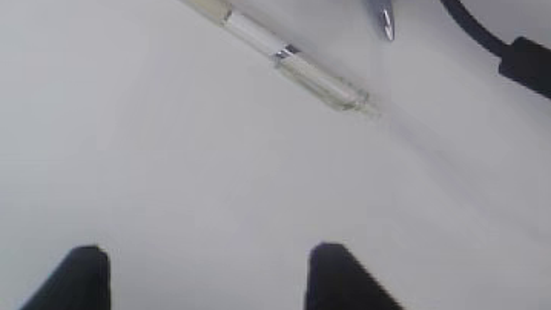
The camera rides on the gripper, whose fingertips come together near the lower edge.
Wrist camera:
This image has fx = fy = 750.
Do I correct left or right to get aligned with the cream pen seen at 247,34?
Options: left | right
right
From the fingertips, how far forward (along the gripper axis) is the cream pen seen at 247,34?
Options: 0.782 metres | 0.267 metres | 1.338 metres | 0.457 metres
0.267 metres
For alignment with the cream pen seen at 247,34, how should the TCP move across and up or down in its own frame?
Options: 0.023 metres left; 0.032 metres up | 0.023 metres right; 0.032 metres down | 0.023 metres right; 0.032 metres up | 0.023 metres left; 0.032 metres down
0.023 metres right; 0.032 metres down
